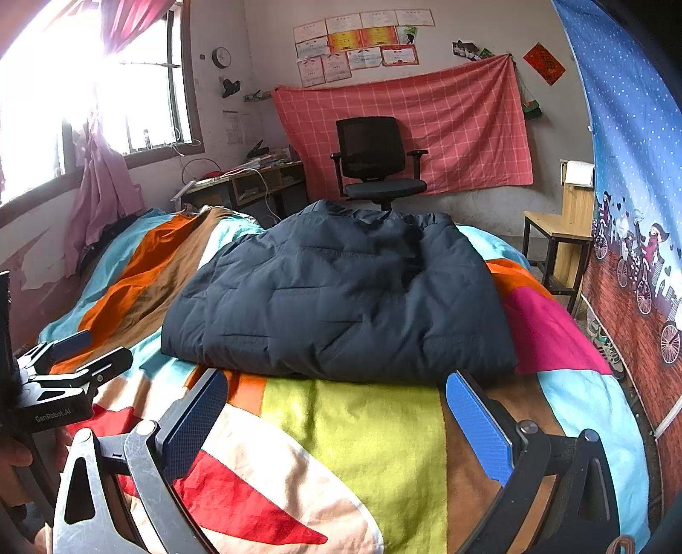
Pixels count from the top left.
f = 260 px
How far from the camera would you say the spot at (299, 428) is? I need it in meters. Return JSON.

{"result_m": 0.250}

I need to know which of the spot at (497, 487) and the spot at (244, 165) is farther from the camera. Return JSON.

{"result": "spot at (244, 165)"}

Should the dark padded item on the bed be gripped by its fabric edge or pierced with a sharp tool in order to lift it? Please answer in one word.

Edge

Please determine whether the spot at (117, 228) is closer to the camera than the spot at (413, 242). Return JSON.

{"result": false}

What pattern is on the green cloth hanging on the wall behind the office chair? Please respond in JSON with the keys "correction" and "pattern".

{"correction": "The cloth hanging behind the office chair is red or pink, not green.", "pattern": "a grid of thin, light lines"}

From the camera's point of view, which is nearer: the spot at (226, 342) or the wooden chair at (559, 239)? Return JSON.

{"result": "spot at (226, 342)"}

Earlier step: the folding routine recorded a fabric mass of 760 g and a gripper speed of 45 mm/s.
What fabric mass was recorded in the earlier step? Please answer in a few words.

760 g

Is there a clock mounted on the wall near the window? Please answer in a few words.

Yes, there is.

